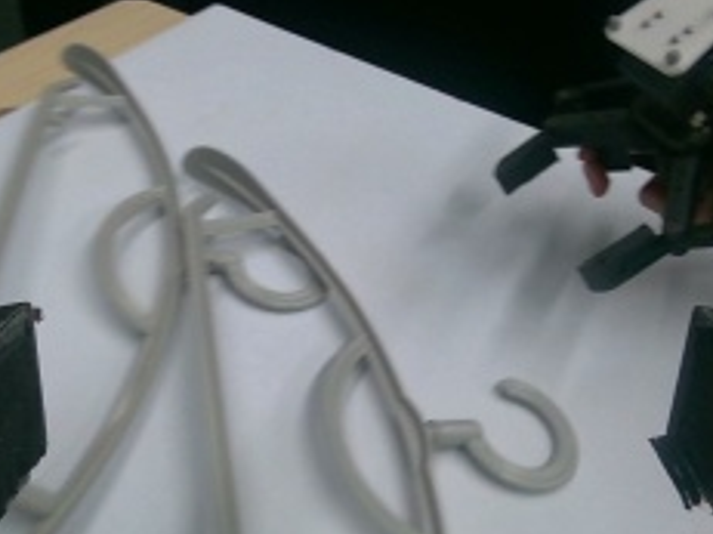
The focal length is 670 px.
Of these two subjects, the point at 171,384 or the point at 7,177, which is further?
the point at 7,177

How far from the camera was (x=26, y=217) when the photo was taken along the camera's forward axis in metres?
0.389

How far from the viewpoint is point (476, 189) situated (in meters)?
0.507

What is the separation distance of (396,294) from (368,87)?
0.249 m

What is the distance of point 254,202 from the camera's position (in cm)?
42.6

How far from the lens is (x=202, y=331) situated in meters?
0.351

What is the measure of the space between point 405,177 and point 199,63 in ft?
0.686

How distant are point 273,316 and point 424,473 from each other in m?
0.120

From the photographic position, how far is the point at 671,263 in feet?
1.607

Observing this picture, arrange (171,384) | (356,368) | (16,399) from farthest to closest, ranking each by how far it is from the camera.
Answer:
(356,368) > (171,384) > (16,399)

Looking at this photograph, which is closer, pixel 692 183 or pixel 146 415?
pixel 146 415

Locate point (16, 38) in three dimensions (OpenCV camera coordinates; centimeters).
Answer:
(-95.3, -64.2, 181.3)

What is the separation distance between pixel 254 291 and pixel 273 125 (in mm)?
185

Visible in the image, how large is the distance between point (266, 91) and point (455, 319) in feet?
0.865

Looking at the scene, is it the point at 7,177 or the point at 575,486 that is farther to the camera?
the point at 7,177

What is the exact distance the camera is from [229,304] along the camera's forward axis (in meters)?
0.376

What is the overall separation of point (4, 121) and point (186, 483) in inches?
12.03

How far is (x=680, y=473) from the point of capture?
9.2 centimetres

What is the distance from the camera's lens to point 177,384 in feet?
1.077

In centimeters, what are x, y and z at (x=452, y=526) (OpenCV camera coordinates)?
(4.3, 11.9, 30.7)

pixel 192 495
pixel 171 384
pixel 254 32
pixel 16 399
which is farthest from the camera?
pixel 254 32

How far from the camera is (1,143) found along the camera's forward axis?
1.422ft

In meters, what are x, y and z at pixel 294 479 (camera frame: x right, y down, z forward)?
(-0.029, 0.099, 0.306)
